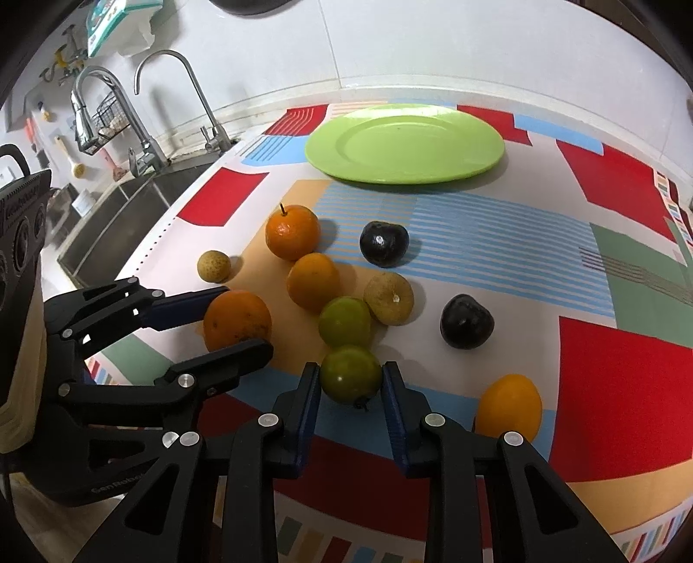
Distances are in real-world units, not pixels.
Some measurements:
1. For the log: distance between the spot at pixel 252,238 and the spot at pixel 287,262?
2.1 inches.
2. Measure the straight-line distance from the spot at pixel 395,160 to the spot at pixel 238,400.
9.7 inches.
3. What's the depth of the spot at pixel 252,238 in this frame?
8.5 inches.
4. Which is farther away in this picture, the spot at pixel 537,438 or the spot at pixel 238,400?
The spot at pixel 238,400.
